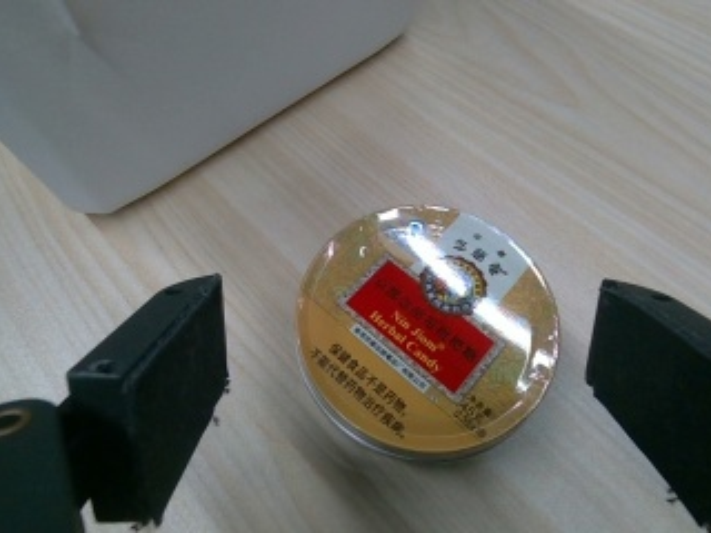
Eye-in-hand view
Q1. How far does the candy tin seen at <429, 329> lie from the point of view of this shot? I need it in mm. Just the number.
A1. 122

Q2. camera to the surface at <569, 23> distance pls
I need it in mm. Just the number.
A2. 218

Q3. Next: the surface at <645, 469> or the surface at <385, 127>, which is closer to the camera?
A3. surface at <645, 469>

